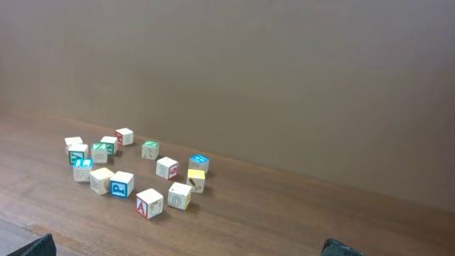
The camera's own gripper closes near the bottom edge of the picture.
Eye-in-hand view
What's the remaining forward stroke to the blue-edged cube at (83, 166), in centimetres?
34.0 centimetres
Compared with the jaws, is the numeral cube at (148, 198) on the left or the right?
Left
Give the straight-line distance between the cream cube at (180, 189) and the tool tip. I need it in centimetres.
33.4 centimetres
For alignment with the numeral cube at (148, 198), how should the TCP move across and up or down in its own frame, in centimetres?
5.9 centimetres left, then 15.7 centimetres down
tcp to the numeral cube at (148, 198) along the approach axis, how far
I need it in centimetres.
26.4 centimetres
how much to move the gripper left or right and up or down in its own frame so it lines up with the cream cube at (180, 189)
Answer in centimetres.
1.5 centimetres left, then 16.1 centimetres down
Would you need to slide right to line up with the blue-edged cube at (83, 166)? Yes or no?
No
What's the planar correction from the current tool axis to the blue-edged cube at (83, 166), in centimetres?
18.1 centimetres left, then 14.5 centimetres down
